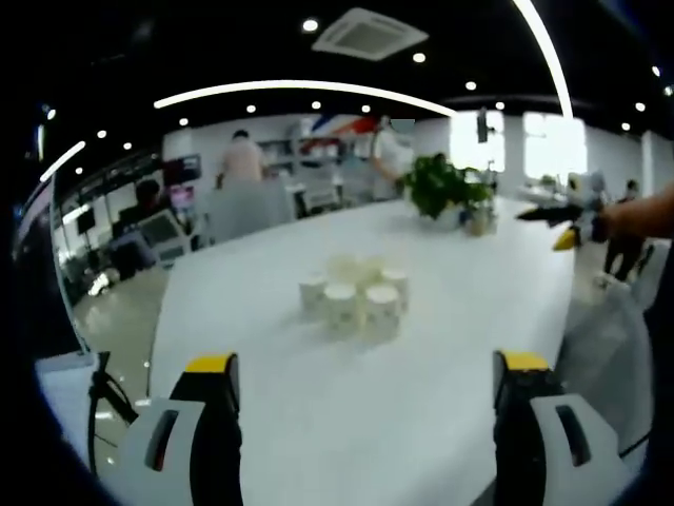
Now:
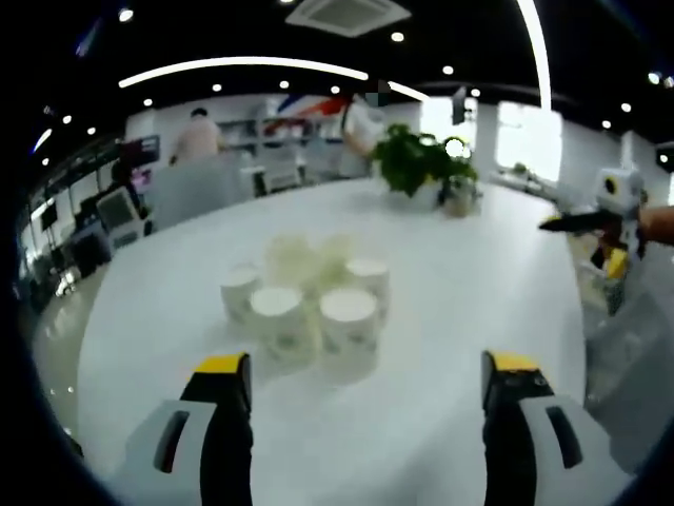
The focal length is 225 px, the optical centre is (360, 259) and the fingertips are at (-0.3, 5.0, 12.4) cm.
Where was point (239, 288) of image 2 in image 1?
[314, 286]
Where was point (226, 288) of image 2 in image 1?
[304, 286]
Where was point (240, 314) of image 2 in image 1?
[313, 304]
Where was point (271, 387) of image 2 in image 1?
[323, 358]
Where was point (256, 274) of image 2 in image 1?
[324, 278]
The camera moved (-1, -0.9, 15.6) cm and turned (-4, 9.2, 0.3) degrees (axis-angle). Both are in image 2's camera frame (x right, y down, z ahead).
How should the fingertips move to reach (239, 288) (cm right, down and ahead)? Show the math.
Match in image 1: (314, 286)
Lens distortion: too large to triangulate
Depth by eye ≈ 22.4 cm
Right of the camera ≈ -13.5 cm
Down from the camera ≈ 3.2 cm
Offset = (right, down, depth) - fingertips = (-13.5, 3.2, 22.4) - (-0.3, 5.0, 12.4) = (-13.2, -1.8, 10.0) cm
Would closing now pinch that exact spot? no
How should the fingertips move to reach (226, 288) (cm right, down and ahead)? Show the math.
Match in image 1: (304, 286)
Lens distortion: too large to triangulate
Depth by eye ≈ 22.2 cm
Right of the camera ≈ -15.2 cm
Down from the camera ≈ 3.3 cm
Offset = (right, down, depth) - fingertips = (-15.2, 3.3, 22.2) - (-0.3, 5.0, 12.4) = (-14.9, -1.7, 9.8) cm
Would closing now pinch that exact spot? no
